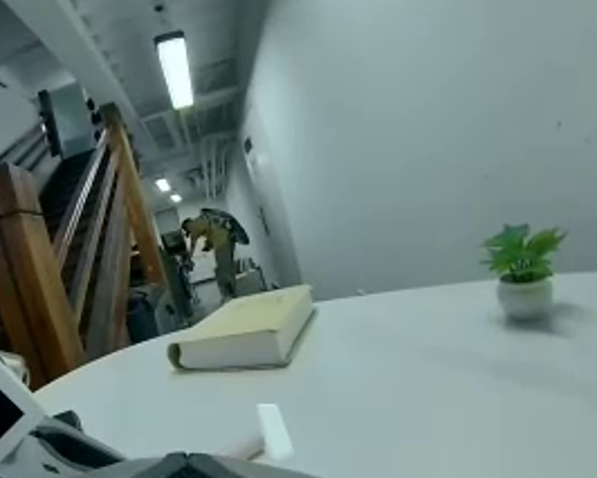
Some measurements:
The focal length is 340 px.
> From where this photo was taken, how far away is point (254, 61)? Tell me briefly.
269.1 cm from the camera.
> Checking: how far is point (124, 209) from my camera right now? Answer in a sentence.
It's 253.2 cm away.
> What depth does the camera see point (227, 447) at? Tell me briefly.
Somewhere near 23.1 cm.
> Is the camera closer to point (1, 465) than to point (245, 416)?
Yes
> Say which is nearer to the lens: point (335, 425) or point (441, 324). Tell me briefly.
Looks like point (335, 425).
